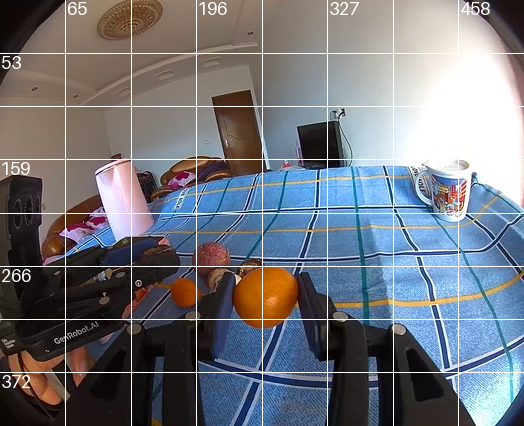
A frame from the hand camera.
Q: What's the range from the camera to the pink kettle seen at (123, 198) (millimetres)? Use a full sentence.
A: In this image, the depth of the pink kettle seen at (123, 198) is roughly 437mm.
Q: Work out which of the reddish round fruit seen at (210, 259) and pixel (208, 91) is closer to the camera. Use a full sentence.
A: For the reddish round fruit seen at (210, 259) versus pixel (208, 91), closer to the camera is the reddish round fruit seen at (210, 259).
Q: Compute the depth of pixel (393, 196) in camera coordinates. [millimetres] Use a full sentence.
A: In camera coordinates, pixel (393, 196) has a depth of 338mm.
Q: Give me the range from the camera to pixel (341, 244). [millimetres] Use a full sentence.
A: Pixel (341, 244) lies at roughly 266mm from the camera.
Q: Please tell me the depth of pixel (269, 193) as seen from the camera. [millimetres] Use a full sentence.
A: Relative to the camera, pixel (269, 193) sits at a depth of 450mm.
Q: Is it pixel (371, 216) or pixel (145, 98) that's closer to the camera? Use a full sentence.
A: Depth-wise, of pixel (371, 216) and pixel (145, 98), the nearer is pixel (371, 216).
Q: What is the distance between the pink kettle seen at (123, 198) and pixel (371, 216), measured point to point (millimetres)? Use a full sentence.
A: The vector from the pink kettle seen at (123, 198) to pixel (371, 216) has a length of 578mm.
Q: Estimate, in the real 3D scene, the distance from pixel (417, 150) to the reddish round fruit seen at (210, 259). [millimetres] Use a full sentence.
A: The segment joining pixel (417, 150) and the reddish round fruit seen at (210, 259) has a length of 1264mm.
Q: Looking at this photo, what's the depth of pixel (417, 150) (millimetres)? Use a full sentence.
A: Pixel (417, 150) sits 879mm from the camera.
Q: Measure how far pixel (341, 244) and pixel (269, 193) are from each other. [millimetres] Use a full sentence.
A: As the crow flies, pixel (341, 244) to pixel (269, 193) is 228mm.
